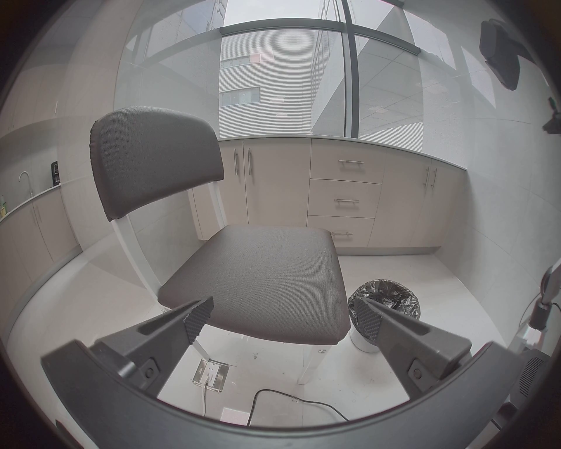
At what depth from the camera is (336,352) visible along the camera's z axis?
478mm

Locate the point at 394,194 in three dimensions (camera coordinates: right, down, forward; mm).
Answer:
(710, -189, 802)

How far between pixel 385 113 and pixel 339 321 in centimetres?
157.4

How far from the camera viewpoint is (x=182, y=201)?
85.0 centimetres

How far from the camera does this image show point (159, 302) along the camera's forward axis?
0.235 m

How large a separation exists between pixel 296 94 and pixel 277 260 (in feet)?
4.549

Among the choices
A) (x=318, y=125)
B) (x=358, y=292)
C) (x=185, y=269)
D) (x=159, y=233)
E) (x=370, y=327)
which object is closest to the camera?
(x=370, y=327)

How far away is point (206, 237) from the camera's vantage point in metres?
1.052

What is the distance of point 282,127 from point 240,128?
1.269 ft

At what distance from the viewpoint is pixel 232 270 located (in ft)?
0.999

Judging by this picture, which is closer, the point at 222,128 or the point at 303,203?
the point at 303,203

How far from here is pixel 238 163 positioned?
811 mm

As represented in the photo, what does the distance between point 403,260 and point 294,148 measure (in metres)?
1.149

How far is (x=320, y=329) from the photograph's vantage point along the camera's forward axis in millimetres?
190

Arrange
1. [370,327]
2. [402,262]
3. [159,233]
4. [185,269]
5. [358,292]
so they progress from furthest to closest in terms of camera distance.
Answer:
[402,262]
[159,233]
[358,292]
[185,269]
[370,327]

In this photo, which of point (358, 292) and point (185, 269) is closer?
point (185, 269)

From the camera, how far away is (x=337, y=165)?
2.531 ft

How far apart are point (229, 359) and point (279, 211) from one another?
31.38 inches

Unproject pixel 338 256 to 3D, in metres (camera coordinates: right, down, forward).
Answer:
(0.433, 0.235, 1.080)

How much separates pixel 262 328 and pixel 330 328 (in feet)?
0.327

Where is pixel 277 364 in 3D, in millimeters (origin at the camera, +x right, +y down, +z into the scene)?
(-12, 532, 448)

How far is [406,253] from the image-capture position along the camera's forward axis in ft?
3.370

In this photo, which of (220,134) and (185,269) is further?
(220,134)
